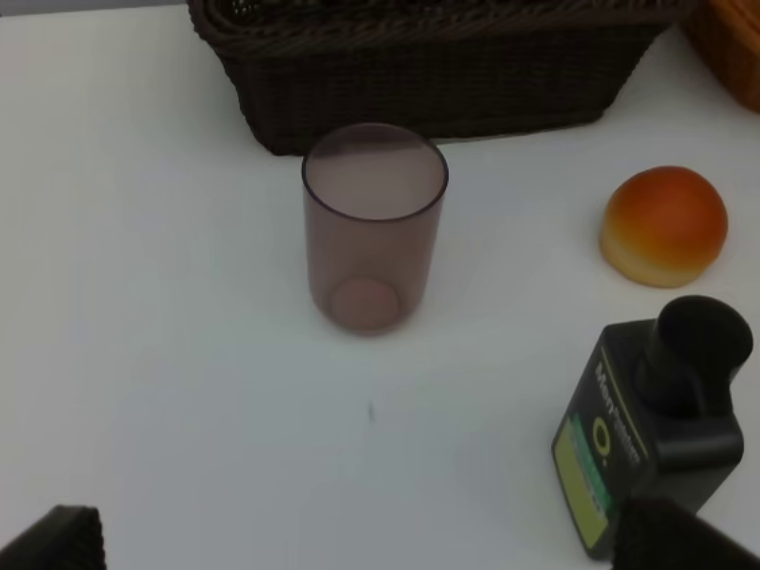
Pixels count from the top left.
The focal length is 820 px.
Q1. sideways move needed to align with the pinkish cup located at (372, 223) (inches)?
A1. 0.5 in to the right

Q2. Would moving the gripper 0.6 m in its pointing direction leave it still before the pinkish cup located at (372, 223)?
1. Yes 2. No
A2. 2.

